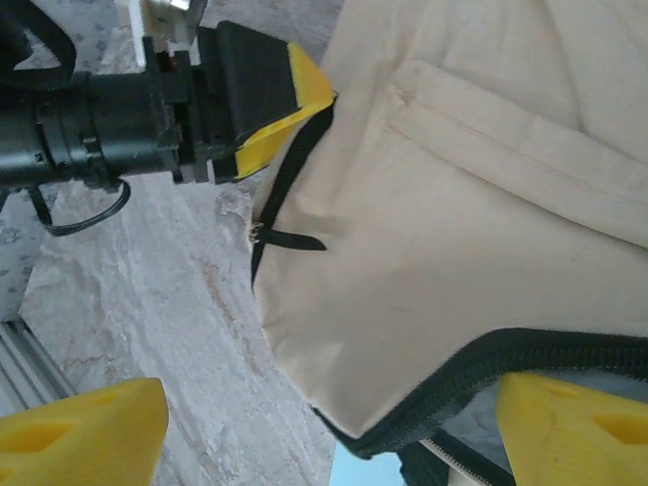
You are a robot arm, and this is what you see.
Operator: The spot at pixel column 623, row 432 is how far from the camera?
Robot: Approx. 71 mm.
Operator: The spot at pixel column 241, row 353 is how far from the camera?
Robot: Approx. 334 mm.
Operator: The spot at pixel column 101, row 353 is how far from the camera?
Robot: Approx. 443 mm.
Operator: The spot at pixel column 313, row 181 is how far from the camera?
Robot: Approx. 268 mm.
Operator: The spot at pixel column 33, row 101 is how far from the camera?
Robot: Approx. 194 mm.
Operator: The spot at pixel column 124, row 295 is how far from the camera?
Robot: Approx. 432 mm.
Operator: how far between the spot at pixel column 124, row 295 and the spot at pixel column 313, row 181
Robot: Approx. 283 mm.
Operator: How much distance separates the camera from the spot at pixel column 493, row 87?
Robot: Approx. 214 mm.
